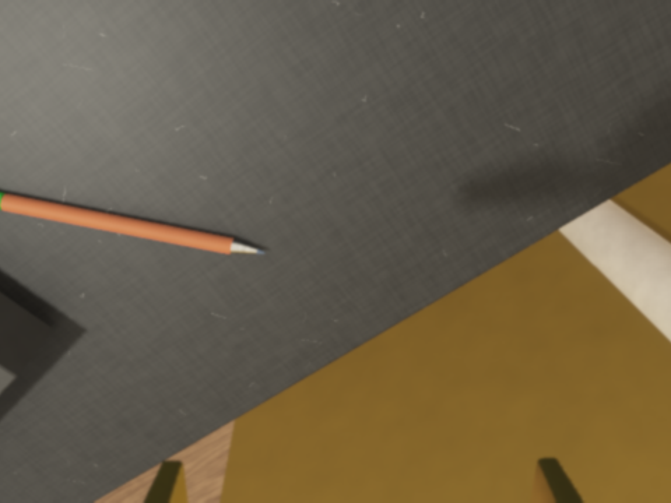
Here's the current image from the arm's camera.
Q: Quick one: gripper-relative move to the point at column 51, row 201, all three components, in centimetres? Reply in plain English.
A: The move that takes the tool tip to the point at column 51, row 201, in its own frame, is 13.9 centimeters left, 0.8 centimeters up and 17.2 centimeters forward.
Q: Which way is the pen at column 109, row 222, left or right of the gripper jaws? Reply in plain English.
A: The side of the gripper that the pen at column 109, row 222 is on is the left.
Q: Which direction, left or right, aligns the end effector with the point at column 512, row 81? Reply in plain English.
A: Relative to the gripper, the point at column 512, row 81 is on the right.
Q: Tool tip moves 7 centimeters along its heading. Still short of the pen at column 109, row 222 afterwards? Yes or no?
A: Yes
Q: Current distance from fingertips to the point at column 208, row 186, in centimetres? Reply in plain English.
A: Right now, the point at column 208, row 186 is 18.5 centimeters from the gripper tips.
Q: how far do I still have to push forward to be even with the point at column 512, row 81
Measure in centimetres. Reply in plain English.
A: The remaining forward travel before the fingers are even with the point at column 512, row 81 is 17.4 centimeters.
